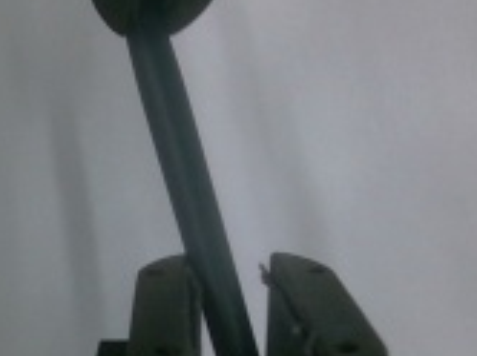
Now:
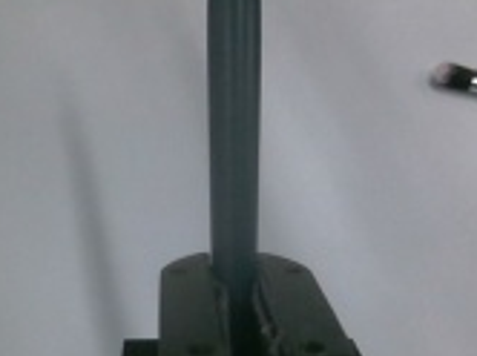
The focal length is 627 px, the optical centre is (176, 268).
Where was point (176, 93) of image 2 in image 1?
out of view
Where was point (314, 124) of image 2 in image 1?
[377, 49]
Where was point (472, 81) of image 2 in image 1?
out of view
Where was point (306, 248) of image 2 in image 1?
[338, 189]
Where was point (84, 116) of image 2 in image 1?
out of view
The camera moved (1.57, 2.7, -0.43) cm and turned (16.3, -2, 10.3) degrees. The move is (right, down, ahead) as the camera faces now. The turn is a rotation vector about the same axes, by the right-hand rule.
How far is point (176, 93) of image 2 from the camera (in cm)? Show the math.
Match in image 1: out of view, so can't triangulate
Depth: about 22.8 cm
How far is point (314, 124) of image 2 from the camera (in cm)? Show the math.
Match in image 1: (377, 49)
Lens distortion: small
Corrected for the turn = (377, 49) rotated by (-16.3, 2, -10.3) degrees = (363, 202)
Shift in y = 202 - 124 = 78 px
Pixels from centre = 202 - 268 = -66 px
Depth = (focal length * move down - pixels from centre * move ahead) / shift = (627 * 2.7 - (-66) * (-0.43)) / 78 = (1692.9 - 28.38) / 78 = 1664.52 / 78 = 21.3 cm
